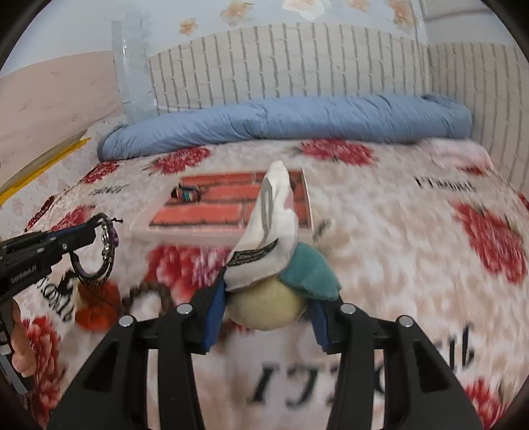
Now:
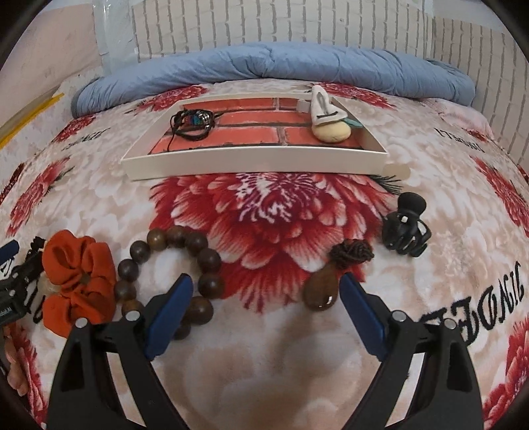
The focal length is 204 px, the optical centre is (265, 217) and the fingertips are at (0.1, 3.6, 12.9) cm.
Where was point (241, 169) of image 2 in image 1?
[202, 245]
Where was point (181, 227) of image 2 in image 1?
[157, 281]
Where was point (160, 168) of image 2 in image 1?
[154, 239]
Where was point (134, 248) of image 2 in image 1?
[131, 290]
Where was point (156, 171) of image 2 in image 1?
[152, 240]
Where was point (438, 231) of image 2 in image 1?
[351, 300]
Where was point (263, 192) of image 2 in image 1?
[210, 263]
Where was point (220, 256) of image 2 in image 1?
[174, 301]
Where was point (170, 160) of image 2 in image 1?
[159, 235]
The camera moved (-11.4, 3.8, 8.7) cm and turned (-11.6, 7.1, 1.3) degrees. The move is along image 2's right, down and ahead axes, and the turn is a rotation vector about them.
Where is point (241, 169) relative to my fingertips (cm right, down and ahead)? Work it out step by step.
Match in image 1: (202, 245)
Lens distortion: small
Without the rotation = (202, 245) rotated by (11.6, -7.1, -1.3) degrees = (174, 206)
Shift in x = 174 − 241 = -67 px
Pixels from centre = 174 − 265 = -91 px
Depth = (focal length × move right − pixels from centre × move ahead) / shift = (204 × (-11.4) − (-91) × 8.7) / (-67) = (-2325.6 − (-791.7)) / (-67) = -1533.9 / (-67) = 22.9 cm
Right of the camera = (x − centre x) × depth / focal length = (241 − 265) × 22.9 / 204 = -2.7 cm
Down from the camera = (y − centre y) × depth / focal length = (169 − 217) × 22.9 / 204 = -5.4 cm
From the fingertips = (right, down, depth) − fingertips = (-2.7, -5.4, 22.9) − (0.1, 3.6, 12.9) = (-2.8, -9.0, 10.0) cm
Is that point where the fingertips would close? no
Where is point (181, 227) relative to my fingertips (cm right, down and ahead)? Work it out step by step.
Match in image 1: (157, 281)
Lens distortion: too large to triangulate
Depth by eye ≈ 16.0 cm
Right of the camera ≈ -7.0 cm
Down from the camera ≈ 0.8 cm
From the fingertips = (right, down, depth) − fingertips = (-7.0, 0.8, 16.0) − (0.1, 3.6, 12.9) = (-7.1, -2.8, 3.1) cm
Is that point where the fingertips would close? no
